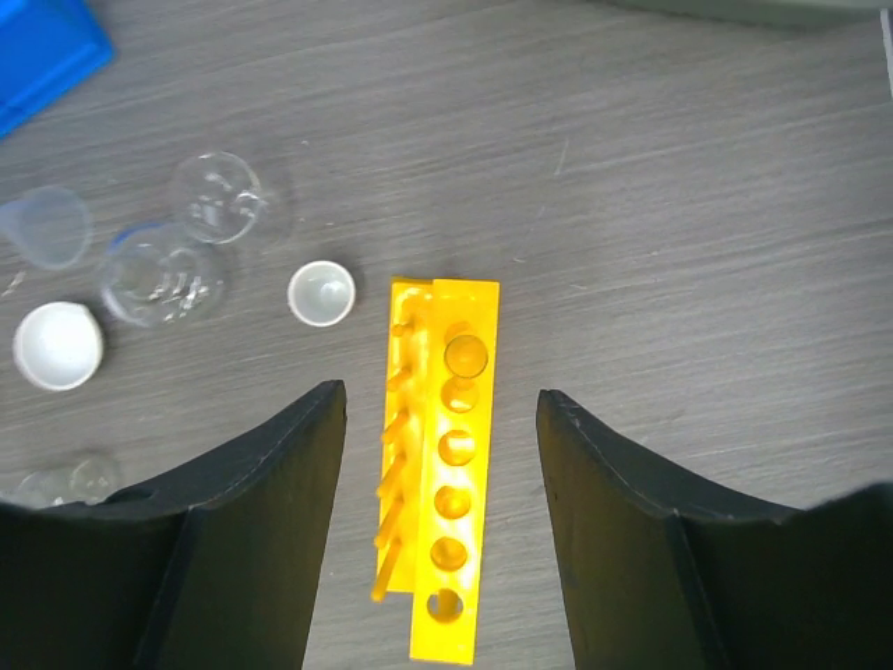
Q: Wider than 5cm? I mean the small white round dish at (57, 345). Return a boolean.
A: True
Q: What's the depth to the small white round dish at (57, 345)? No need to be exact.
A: 41cm
